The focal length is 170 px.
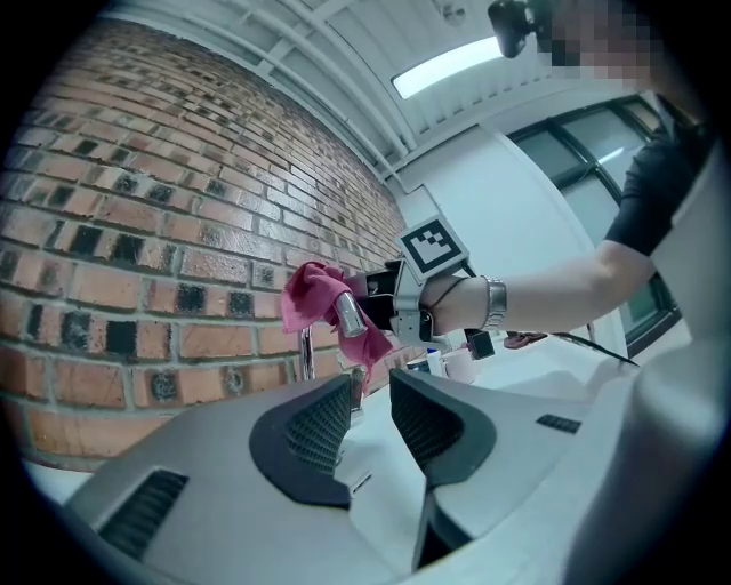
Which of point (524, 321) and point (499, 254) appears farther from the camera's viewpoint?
point (499, 254)

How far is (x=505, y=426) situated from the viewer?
1.70 inches

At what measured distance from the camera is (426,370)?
49.1cm

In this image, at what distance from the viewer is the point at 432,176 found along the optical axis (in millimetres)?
1608

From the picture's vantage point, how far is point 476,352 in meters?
0.705

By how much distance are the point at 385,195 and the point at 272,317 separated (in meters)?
1.539

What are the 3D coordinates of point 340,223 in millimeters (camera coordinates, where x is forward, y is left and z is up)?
(622, 100, 256)

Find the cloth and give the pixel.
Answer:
(312, 293)

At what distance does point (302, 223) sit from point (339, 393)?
18.20 inches

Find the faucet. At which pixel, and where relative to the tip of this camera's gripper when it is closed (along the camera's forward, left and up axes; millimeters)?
[348, 314], offset (54, 26, 30)

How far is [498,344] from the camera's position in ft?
2.839

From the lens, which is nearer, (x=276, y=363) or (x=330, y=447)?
(x=330, y=447)

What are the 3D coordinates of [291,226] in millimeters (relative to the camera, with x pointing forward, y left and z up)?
(410, 196, 166)

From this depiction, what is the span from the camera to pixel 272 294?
30.8 centimetres

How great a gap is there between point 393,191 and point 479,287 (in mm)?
2084

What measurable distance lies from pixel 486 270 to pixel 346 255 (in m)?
1.250

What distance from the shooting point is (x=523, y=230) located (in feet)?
3.551

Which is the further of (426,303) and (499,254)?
(499,254)

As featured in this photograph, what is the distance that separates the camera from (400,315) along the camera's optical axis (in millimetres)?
202
